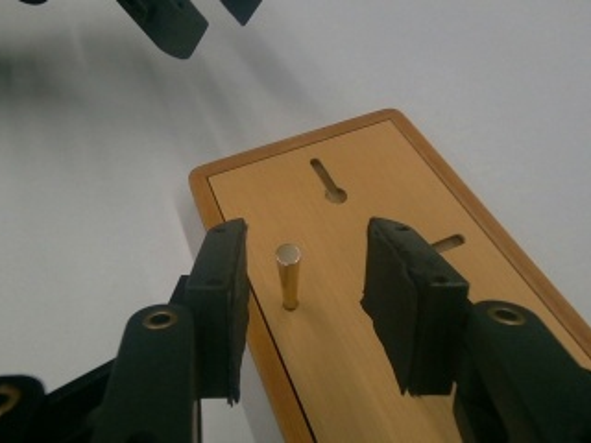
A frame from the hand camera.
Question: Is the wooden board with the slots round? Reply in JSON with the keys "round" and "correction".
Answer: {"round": false, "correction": "The board has straight sides and rounded corners; it is not round."}

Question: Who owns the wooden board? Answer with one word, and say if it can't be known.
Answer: Unknown

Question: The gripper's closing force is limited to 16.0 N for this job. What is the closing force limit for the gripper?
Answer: 16.0 N

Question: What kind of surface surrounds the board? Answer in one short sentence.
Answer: It is a plain, pale grey or white surface.

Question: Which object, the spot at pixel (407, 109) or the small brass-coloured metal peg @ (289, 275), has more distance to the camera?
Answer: the spot at pixel (407, 109)

